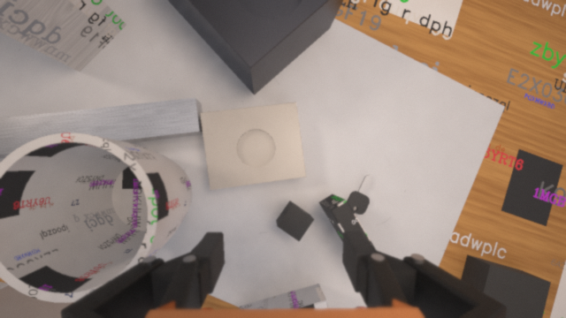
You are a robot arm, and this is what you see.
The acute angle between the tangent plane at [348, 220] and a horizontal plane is 0°.
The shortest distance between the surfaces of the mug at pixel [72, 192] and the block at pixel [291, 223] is 0.073 m.
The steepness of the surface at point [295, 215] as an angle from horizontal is 0°.
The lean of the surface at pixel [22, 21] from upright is 0°.
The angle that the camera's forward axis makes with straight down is 5°.
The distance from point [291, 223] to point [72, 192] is 0.160 m.
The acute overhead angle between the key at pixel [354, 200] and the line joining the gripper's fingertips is 63°.
